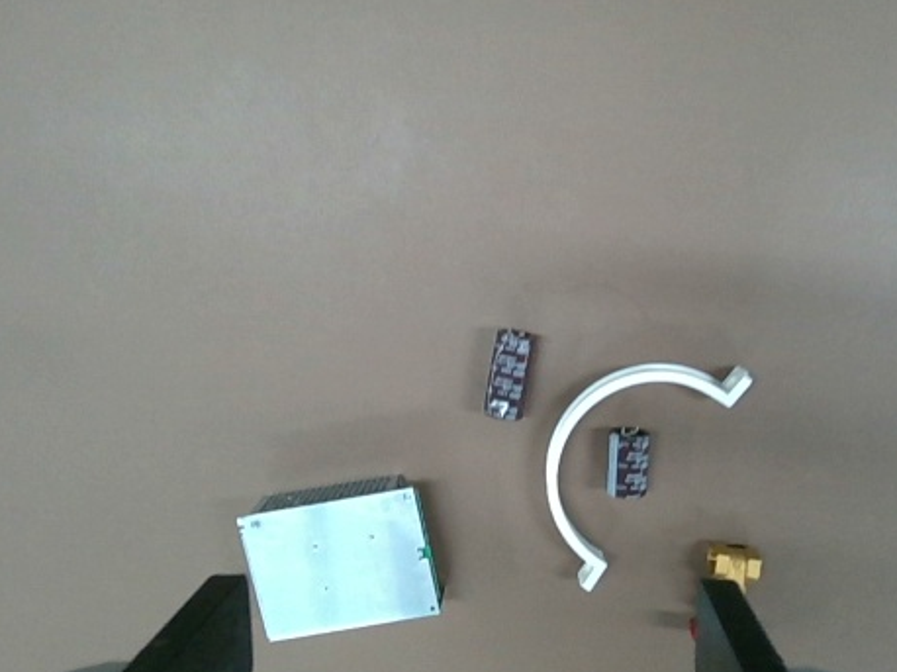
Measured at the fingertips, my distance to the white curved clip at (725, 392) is 0.408 meters.
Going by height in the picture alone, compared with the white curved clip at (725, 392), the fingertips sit lower.
